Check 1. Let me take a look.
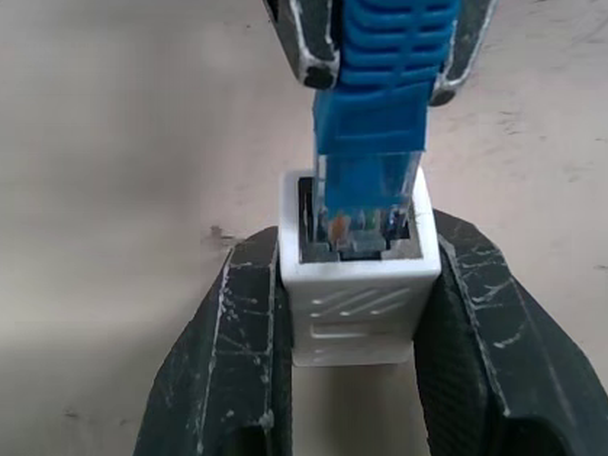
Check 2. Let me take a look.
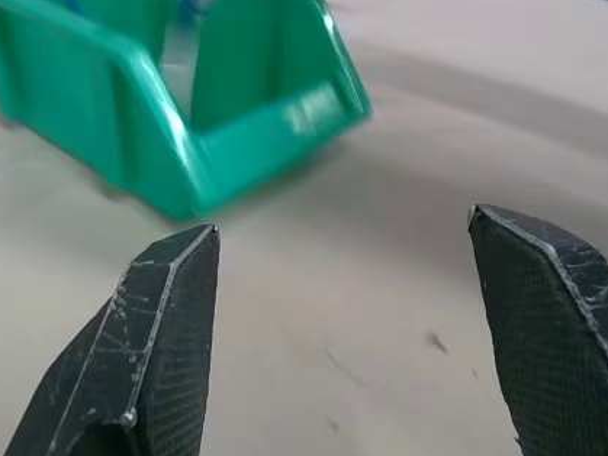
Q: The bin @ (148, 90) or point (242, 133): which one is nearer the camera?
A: The bin @ (148, 90)
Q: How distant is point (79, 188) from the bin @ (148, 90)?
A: 83 millimetres
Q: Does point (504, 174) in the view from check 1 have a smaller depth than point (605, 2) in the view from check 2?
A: Yes
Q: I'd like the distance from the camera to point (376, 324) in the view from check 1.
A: 87 millimetres
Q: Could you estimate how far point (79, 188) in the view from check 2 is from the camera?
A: 268 millimetres
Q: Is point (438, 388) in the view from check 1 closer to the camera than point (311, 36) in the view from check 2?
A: Yes
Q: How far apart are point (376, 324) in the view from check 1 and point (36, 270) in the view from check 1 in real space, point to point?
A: 63 millimetres
